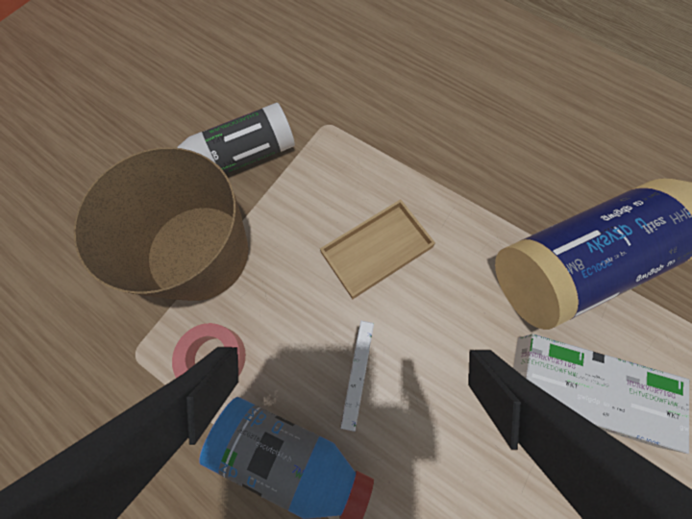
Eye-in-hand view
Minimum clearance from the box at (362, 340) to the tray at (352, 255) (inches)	1.0
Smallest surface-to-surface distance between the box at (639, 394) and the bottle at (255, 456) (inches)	4.7
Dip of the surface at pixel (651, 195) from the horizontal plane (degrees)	37
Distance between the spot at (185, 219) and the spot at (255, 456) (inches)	8.4
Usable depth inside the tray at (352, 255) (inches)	0.4
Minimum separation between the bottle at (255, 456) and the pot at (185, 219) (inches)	3.3
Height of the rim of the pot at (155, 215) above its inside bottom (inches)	2.9
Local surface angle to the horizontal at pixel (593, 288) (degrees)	38
